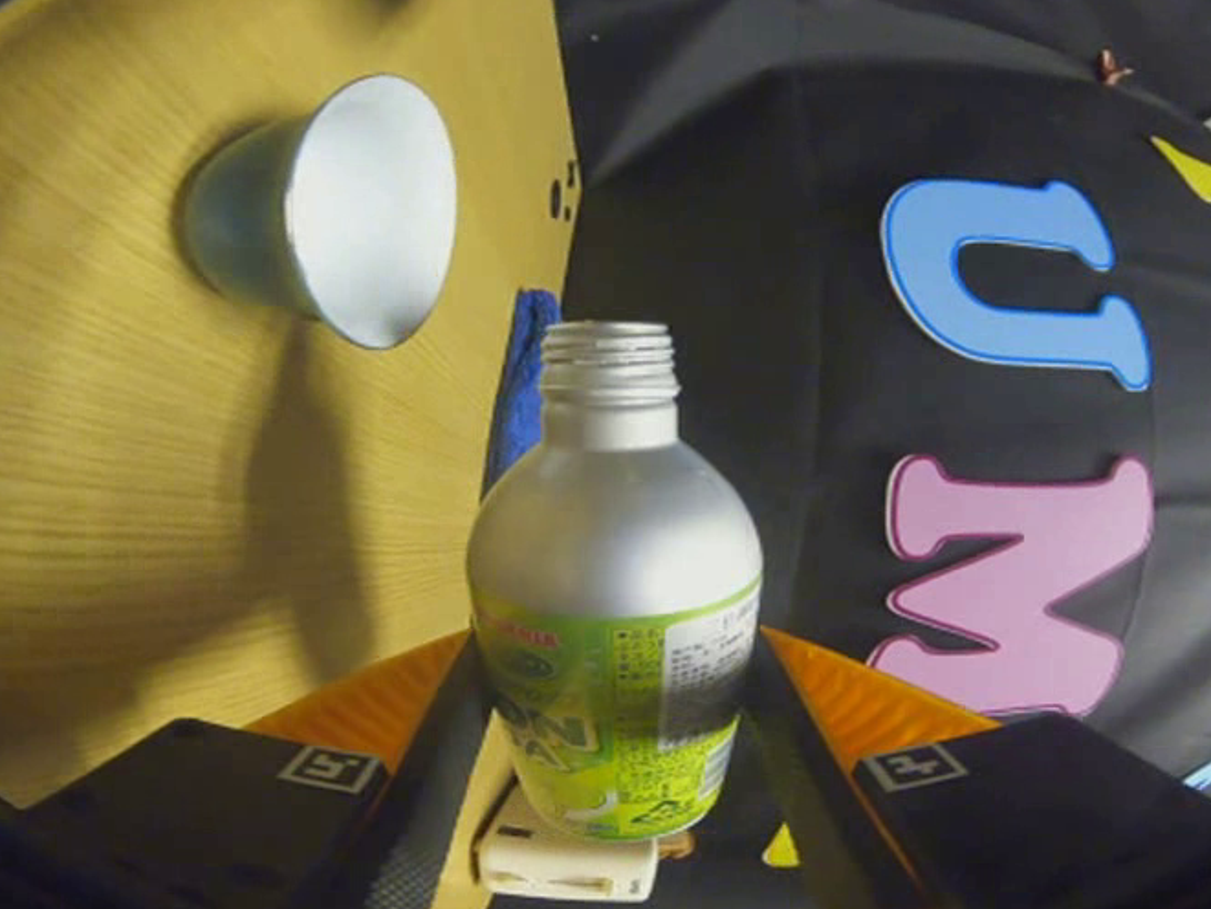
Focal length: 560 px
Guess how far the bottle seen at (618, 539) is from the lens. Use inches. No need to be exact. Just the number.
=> 4
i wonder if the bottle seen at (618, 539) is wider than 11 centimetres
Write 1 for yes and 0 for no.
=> 0
